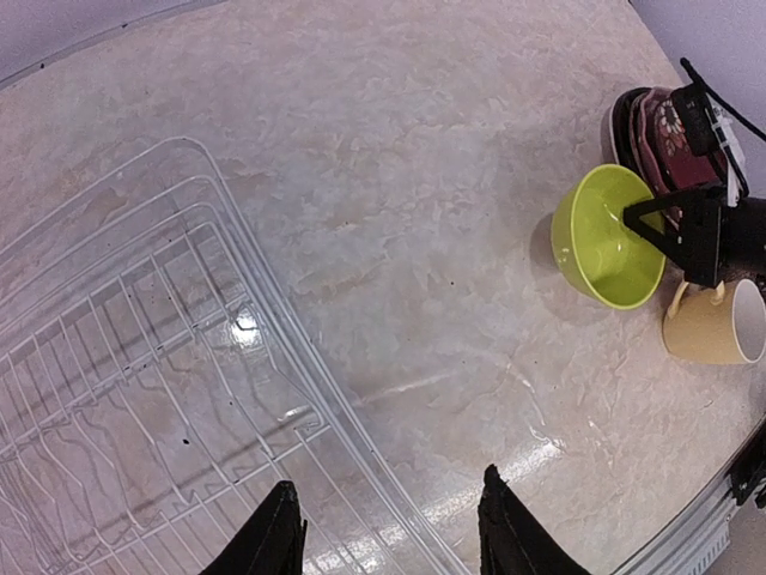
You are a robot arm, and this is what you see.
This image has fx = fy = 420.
<question>How far must I translate sideways so my jaws align with the dish rack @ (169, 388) (m)?</question>
<answer>left by 0.161</answer>
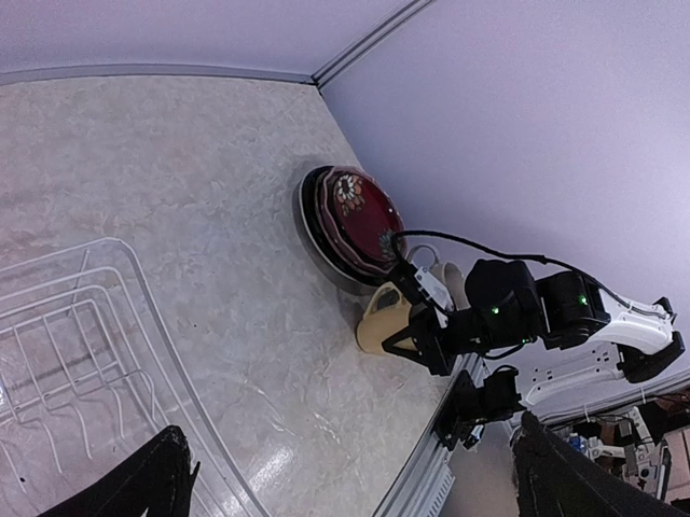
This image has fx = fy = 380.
<question>How far must I translate sideways so my jaws align with the dish rack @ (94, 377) (m)?</question>
<answer>left by 0.230</answer>
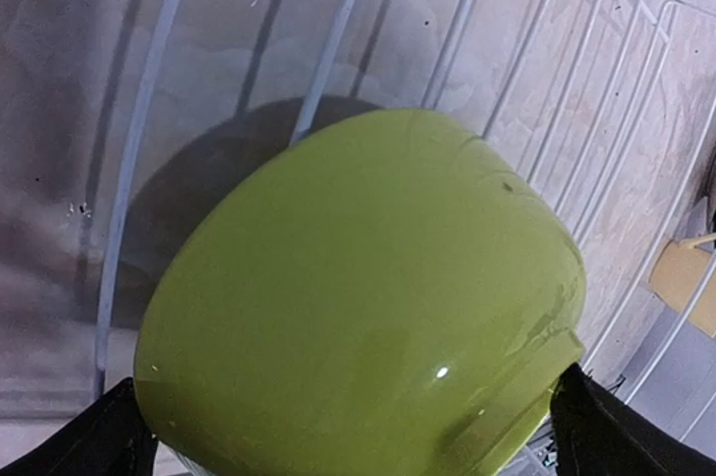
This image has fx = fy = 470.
<question>How far must I translate sideways so my jaws align with the dish rack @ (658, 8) (m)?</question>
<answer>right by 0.173</answer>
